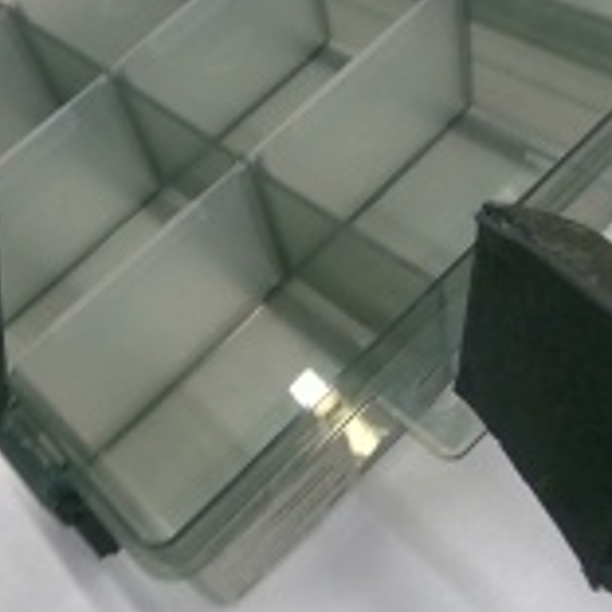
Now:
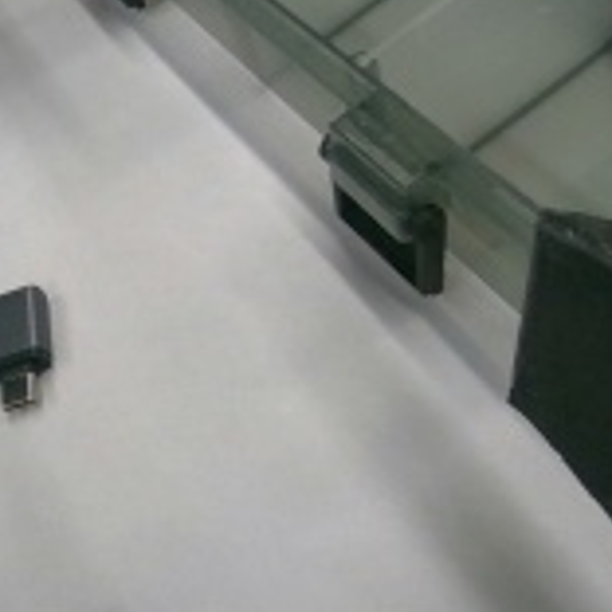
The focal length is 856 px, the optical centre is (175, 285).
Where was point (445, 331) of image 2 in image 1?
[124, 584]
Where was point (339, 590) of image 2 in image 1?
out of view
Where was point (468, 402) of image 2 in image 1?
out of view
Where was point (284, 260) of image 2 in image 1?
out of view
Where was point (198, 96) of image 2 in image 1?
out of view
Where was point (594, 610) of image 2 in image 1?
out of view
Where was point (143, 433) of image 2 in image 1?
out of view
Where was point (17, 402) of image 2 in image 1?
out of view
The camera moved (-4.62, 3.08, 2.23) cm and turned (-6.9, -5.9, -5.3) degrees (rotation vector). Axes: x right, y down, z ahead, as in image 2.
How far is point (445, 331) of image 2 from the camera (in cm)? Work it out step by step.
Same point in image 1: (124, 584)
Lens distortion: small
Corrected for the turn = (124, 584) rotated by (6.9, 5.9, 5.3) degrees = (191, 470)
Parallax in x = 191 - 445 = -254 px
Pixels from centre = 191 - 175 = 16 px
Depth = (focal length * move right - pixels from centre * move ahead) / parallax = (856 * (-4.62) - 16 * 2.23) / (-254) = (-3954.72 - 35.68) / (-254) = -3990.4 / (-254) = 15.7 cm
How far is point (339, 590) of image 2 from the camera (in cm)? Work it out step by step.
Same point in image 1: out of view, so can't triangulate
Depth: about 14.2 cm
